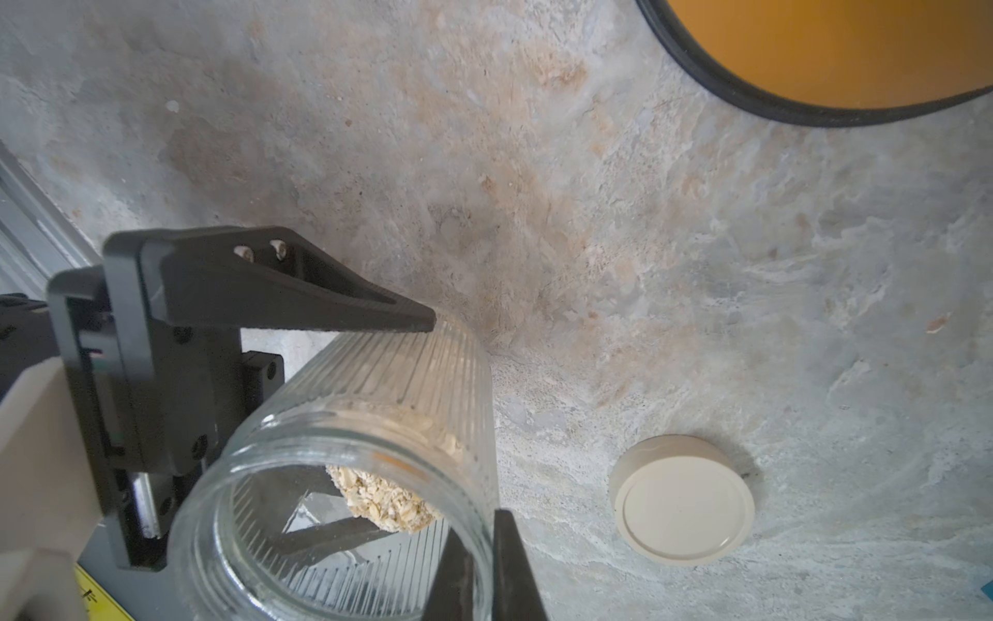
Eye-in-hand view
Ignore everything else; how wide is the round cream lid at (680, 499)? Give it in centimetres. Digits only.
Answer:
8.0
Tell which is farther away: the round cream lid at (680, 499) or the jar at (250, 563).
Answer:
round cream lid
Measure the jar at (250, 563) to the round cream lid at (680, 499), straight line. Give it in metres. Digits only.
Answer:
0.230
